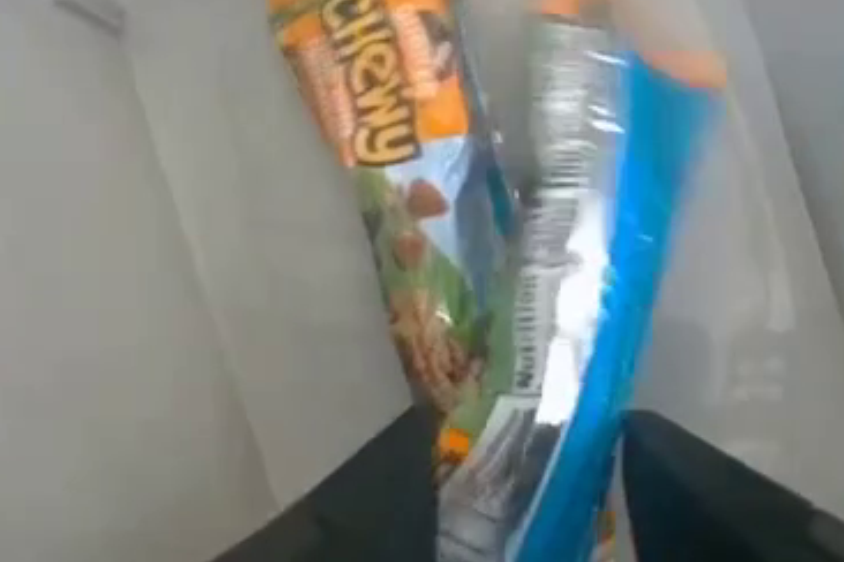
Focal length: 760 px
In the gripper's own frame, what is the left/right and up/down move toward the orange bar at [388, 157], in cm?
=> 2.4 cm to the left, then 3.6 cm up
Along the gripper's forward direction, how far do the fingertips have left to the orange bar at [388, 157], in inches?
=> 1.4 in
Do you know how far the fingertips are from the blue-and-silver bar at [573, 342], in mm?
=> 17 mm
